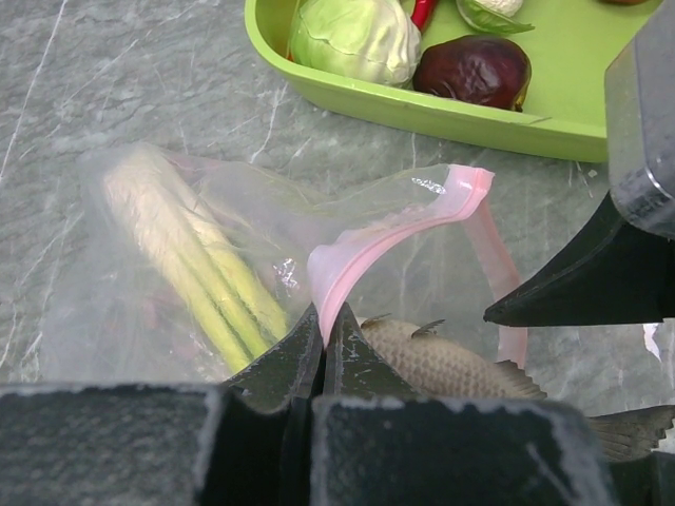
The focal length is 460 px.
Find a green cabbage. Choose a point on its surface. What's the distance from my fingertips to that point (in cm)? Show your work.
Where the fingertips would meet: pixel (333, 309), depth ≈ 14.9 cm
Green cabbage: pixel (354, 41), depth ≈ 31.0 cm
Forward = object depth - fingertip depth = 31.0 - 14.9 = 16.1 cm
Right of the fingertips ≈ 0.8 cm
Down from the fingertips ≈ -16.4 cm
Straight-line distance = √(forward² + right² + down²) = √(16.1² + 0.8² + (-16.4)²) = 23.0 cm
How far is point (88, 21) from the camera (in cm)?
43.2
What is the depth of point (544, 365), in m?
0.336
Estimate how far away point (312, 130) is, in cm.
39.2
